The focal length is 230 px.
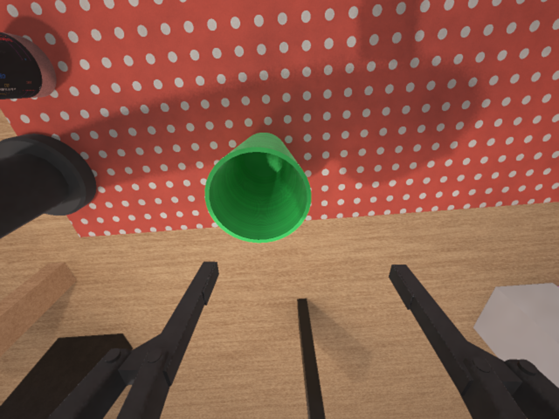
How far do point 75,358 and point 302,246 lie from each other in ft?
5.566

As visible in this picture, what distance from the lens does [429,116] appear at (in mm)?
237

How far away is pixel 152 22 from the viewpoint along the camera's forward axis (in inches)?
7.67

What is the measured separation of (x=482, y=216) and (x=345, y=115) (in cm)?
143.6

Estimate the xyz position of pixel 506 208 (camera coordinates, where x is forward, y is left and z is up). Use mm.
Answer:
(1203, -1209, 7)

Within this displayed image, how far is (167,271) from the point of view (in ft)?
4.467

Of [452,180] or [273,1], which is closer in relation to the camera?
[273,1]

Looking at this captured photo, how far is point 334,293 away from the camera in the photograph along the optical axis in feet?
4.896

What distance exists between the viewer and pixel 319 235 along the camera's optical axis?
1.260 metres

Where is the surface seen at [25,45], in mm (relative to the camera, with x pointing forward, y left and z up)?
(190, 214, 138)

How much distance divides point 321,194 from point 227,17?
19.5 cm

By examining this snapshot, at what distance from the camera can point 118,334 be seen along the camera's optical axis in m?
1.630

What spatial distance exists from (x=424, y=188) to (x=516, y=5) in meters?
0.173

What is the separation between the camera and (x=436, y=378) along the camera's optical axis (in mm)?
2070

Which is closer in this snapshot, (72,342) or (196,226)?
(196,226)

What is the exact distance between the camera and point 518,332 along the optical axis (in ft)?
4.476

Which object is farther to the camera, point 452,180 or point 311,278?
point 311,278
